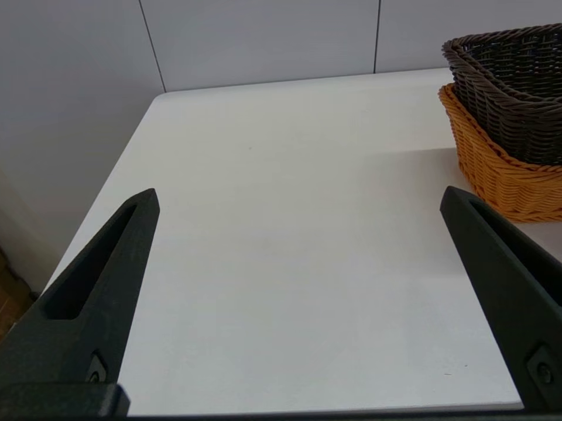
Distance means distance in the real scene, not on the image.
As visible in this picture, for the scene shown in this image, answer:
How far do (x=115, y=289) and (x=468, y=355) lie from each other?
11.16 inches

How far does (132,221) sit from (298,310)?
24.7cm

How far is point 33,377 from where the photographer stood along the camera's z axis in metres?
0.062

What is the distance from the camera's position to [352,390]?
0.270 metres

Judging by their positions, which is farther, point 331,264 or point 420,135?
point 420,135

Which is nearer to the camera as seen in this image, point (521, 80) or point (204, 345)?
point (204, 345)

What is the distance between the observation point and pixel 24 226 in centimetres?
94.4

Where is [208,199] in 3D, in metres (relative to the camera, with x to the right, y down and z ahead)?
(-0.087, -0.013, 0.455)

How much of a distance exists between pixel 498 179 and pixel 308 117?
1.034 feet

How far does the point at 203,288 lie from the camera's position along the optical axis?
353 mm

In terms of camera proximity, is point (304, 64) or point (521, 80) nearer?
point (521, 80)

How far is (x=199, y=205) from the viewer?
448mm

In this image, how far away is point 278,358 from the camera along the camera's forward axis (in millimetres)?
295

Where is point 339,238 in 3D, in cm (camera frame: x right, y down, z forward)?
(6.0, 2.9, 39.0)

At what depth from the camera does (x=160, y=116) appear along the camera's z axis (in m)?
0.634

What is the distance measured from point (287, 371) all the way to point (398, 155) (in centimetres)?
32.3

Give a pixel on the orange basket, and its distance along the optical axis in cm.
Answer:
(541, 180), 32.4 cm

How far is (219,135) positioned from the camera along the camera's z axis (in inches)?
22.42
